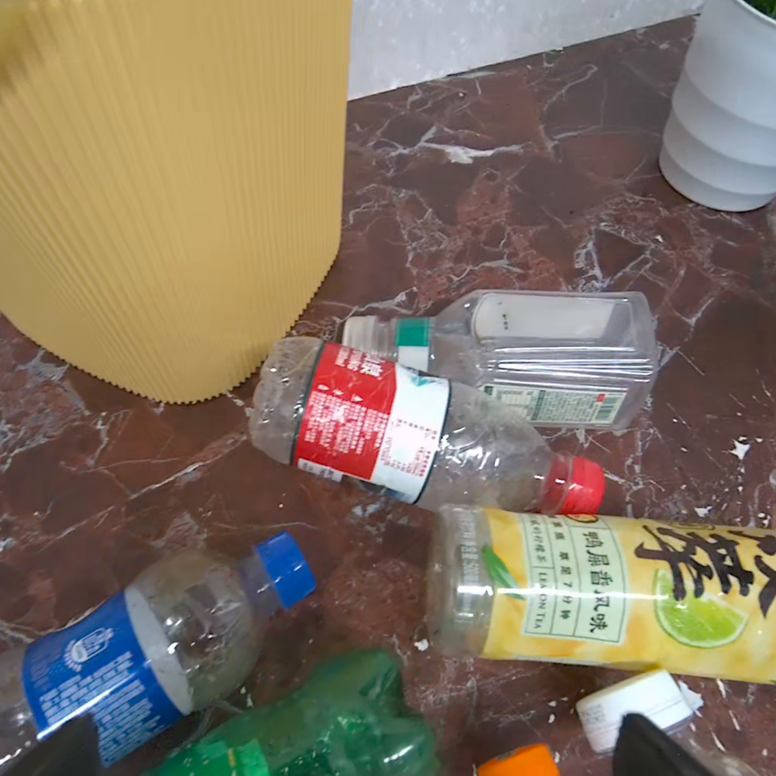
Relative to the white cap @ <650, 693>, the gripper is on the left.
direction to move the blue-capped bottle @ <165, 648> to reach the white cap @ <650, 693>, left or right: right
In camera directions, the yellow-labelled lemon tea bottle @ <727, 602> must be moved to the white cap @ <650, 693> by 0.03 m left, 0.03 m down and 0.00 m back.
